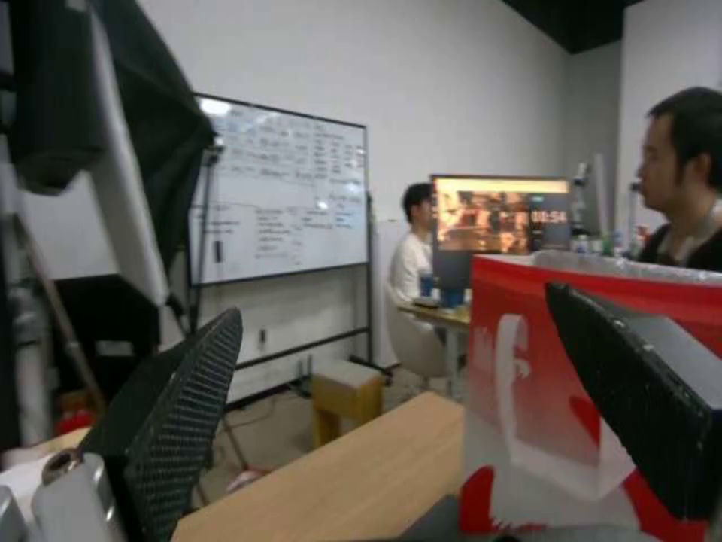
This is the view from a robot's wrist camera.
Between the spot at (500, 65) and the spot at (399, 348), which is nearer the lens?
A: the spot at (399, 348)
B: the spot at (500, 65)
A
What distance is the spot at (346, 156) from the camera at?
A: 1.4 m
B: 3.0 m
B
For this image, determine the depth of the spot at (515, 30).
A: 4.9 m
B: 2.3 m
A
